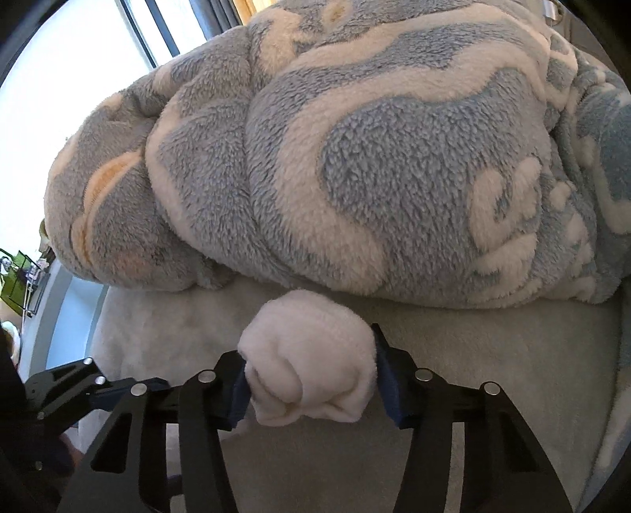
Camera-to-white sock ball at [308, 362] range (cm)? -> 8.4 cm.
Which of the spot at [184, 327] and the spot at [114, 218] is at the front, depth-wise? -> The spot at [114, 218].
Would you say the spot at [344, 185] lies more than 17 cm from where the camera is? True or false? -> False.
Find out if the spot at [282, 74] is farther than 5 cm from the camera
True or false? -> True.
How much distance separates the camera from the spot at [226, 244] (cm)? -> 9.7 cm.
Need depth of the spot at [319, 284] from the camera. Use cm. -> 10.3 cm.
What's the distance to the spot at [270, 174] from the camera position (cm)? -> 8.4 cm.
